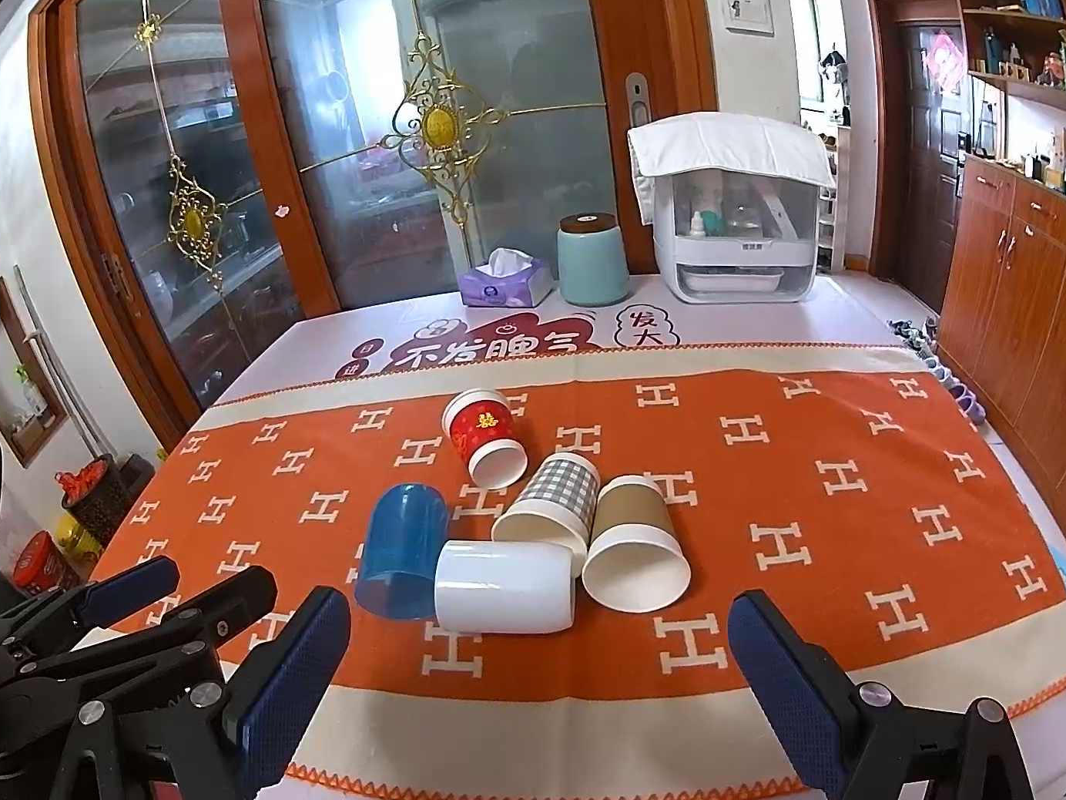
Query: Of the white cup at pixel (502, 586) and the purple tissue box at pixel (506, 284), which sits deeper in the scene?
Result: The purple tissue box
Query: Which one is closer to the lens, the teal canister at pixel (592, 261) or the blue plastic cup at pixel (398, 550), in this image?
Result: The blue plastic cup
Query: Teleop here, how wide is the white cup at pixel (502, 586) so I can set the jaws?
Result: Around 6.6 centimetres
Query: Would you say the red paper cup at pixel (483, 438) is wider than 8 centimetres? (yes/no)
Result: No
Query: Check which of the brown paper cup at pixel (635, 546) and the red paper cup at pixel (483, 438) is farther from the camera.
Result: The red paper cup
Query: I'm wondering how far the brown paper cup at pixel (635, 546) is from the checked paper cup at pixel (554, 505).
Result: Around 6.5 centimetres
